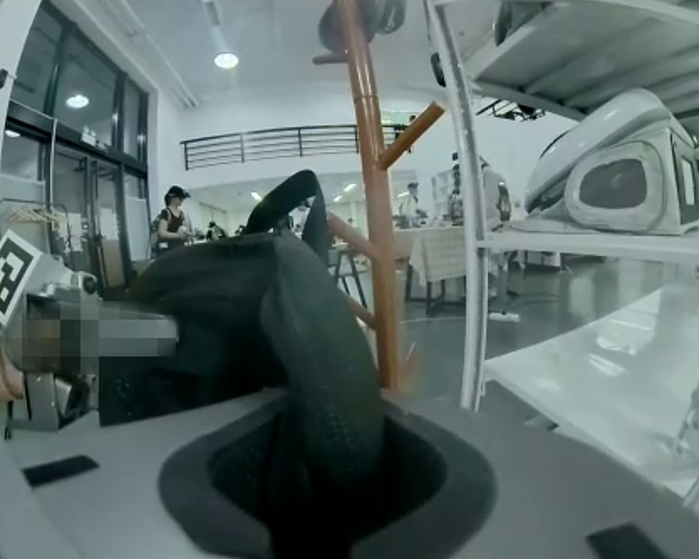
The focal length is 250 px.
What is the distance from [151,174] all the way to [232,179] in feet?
5.739

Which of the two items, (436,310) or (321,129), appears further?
(321,129)

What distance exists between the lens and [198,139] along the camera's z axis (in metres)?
4.744

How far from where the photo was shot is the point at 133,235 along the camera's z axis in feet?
12.144

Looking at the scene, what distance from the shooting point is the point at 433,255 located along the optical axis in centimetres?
187.6

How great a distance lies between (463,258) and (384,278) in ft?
6.094

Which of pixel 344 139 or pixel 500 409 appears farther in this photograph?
pixel 344 139

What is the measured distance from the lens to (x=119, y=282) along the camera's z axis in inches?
128.73

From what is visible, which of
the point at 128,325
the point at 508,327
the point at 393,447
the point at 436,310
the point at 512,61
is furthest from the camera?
the point at 436,310

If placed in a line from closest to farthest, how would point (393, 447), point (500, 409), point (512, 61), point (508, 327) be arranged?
point (393, 447), point (512, 61), point (500, 409), point (508, 327)

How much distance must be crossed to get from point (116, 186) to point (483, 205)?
5324mm

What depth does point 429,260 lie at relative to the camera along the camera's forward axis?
6.127 feet

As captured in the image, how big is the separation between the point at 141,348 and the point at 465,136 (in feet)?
2.306

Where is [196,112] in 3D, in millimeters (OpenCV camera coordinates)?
(-3519, -3885, 4581)

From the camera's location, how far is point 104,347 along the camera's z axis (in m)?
0.128

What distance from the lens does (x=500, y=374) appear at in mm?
613

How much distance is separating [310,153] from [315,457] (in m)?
6.096

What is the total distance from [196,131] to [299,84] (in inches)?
103.70

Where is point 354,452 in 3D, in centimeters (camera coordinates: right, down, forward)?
(0.3, 6.5, 8.6)

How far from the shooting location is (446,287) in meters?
2.588

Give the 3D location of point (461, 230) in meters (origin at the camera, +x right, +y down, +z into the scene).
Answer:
(0.915, -0.393, 1.953)

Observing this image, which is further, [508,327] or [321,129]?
[321,129]

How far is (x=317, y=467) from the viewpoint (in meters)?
0.089
